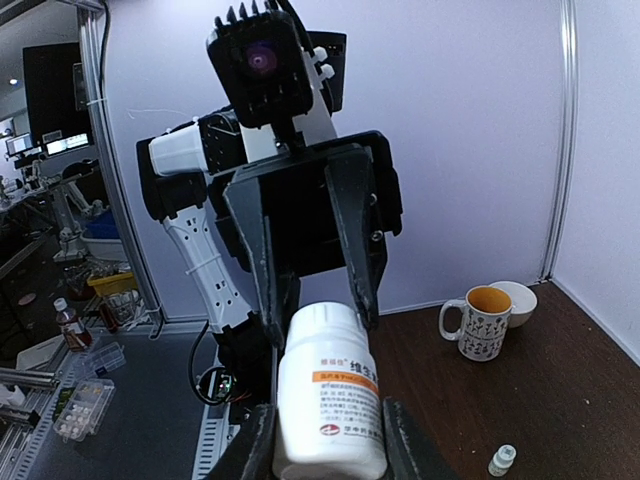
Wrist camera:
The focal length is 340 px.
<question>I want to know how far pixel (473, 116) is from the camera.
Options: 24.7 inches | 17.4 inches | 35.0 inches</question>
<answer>24.7 inches</answer>
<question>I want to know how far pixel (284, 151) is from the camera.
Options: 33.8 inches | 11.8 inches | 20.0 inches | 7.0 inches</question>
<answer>7.0 inches</answer>
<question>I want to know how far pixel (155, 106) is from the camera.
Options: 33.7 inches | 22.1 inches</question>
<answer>22.1 inches</answer>
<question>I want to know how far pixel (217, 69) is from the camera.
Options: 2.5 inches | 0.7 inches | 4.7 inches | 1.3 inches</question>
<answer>4.7 inches</answer>
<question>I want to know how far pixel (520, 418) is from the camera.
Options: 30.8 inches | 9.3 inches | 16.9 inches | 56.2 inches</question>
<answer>16.9 inches</answer>
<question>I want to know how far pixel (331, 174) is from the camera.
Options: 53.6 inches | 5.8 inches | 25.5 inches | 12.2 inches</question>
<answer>5.8 inches</answer>
